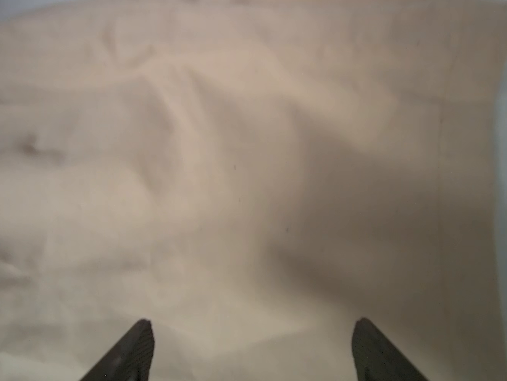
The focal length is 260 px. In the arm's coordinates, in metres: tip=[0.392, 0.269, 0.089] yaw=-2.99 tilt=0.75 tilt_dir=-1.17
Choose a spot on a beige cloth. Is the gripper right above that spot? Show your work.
Beige cloth: pixel (205, 158)
Where the gripper would land: (276, 300)
Gap right in the picture ≈ -0.046 m
Gap up in the picture ≈ 0.088 m
Picture right, in the arm's axes = (cos(yaw), sin(yaw)) = (cos(-2.99), sin(-2.99)) = (-0.989, -0.151)
Picture up, in the arm's axes = (-sin(yaw), cos(yaw)) = (0.151, -0.989)
Move = gap right · picture right + gap up · picture up = -0.046 · (-0.989, -0.151) + 0.088 · (0.151, -0.989) = (0.059, -0.080) m
Goal = tip + move = (0.392, 0.269) + (0.059, -0.080) = (0.451, 0.189) m
Length of the move = √(0.059² + (-0.080)²) = 0.099 m
Lined up (within 0.02 m)? 0.099 ≥ 0.02, so no
